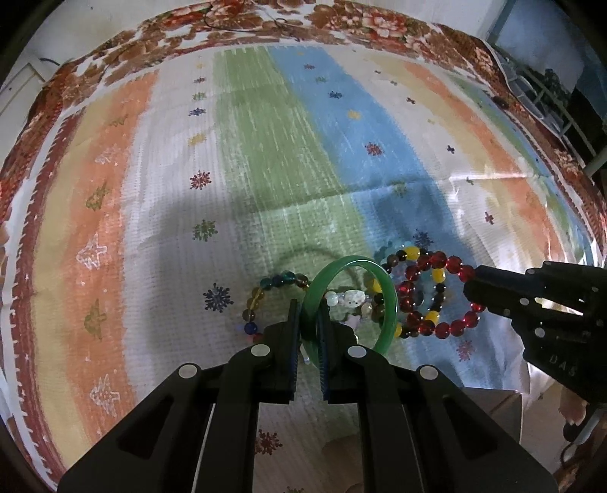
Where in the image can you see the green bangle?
[353,303]

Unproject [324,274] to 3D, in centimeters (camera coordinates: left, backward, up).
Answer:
(-0.9, -12.6, -1.3)

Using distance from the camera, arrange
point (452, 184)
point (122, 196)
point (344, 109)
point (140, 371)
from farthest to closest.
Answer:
point (344, 109), point (452, 184), point (122, 196), point (140, 371)

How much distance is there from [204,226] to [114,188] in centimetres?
13.4

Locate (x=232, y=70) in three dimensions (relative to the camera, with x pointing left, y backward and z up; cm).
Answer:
(12.5, -28.7, 29.9)

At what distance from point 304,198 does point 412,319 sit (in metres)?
0.14

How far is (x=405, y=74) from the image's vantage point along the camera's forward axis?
0.37 metres

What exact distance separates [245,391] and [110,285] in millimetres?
181

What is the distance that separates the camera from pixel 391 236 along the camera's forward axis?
0.667ft

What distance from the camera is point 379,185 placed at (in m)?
0.22

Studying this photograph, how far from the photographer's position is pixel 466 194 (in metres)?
0.24

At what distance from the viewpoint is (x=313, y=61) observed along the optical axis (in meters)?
0.33

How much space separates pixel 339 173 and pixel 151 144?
222 mm

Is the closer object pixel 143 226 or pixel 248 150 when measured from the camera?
pixel 143 226

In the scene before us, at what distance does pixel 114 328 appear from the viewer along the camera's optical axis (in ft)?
0.45

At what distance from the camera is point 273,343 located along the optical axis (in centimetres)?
8.8

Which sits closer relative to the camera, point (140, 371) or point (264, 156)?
point (140, 371)

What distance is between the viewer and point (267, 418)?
0.446ft
